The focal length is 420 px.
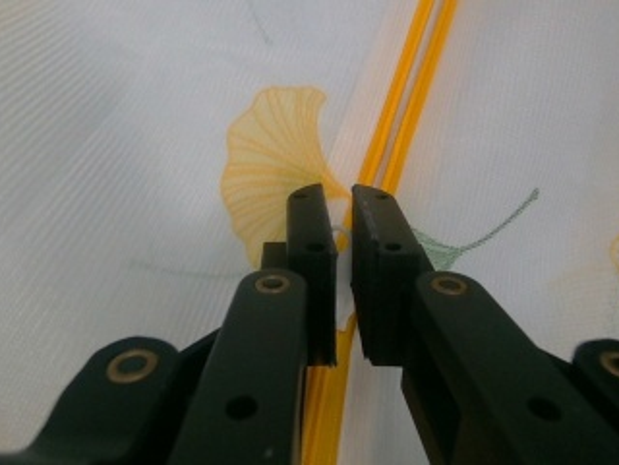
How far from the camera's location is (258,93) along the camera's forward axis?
0.12m

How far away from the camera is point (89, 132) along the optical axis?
0.10m

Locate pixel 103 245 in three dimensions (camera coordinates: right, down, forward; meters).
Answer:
(-0.048, 0.003, 0.098)

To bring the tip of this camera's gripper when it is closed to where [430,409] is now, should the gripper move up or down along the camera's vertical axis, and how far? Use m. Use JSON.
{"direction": "down", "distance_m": 0.033}

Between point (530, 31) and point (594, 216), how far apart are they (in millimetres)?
65

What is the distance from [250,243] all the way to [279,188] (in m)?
0.02

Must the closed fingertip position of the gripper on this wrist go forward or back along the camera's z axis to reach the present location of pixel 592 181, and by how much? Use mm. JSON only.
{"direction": "forward", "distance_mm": 20}

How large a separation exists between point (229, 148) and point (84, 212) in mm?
39

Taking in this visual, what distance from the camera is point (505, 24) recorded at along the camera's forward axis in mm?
139

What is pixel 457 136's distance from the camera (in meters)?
0.12

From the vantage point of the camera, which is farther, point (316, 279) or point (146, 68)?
point (146, 68)

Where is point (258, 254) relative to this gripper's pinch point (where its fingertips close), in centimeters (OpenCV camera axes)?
(-1.7, 1.0, -0.9)

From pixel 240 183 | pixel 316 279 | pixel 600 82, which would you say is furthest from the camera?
pixel 600 82

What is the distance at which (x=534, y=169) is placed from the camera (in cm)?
12.5

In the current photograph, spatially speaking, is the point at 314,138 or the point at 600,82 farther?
the point at 600,82

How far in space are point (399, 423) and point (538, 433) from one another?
49mm

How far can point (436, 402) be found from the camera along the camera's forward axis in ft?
0.22

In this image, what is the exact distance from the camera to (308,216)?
0.289 feet

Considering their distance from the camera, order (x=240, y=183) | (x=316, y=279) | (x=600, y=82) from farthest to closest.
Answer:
(x=600, y=82) → (x=240, y=183) → (x=316, y=279)

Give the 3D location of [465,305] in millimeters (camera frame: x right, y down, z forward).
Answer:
(25, 12, 67)

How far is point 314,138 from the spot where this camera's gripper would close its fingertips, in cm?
2.4

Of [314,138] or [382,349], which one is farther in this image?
[314,138]

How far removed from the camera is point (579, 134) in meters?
0.13

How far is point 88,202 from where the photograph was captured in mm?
100

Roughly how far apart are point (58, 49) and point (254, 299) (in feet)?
0.30

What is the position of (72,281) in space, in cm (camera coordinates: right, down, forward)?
(-5.4, 1.1, 9.5)

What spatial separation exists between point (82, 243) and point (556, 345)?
0.12 meters
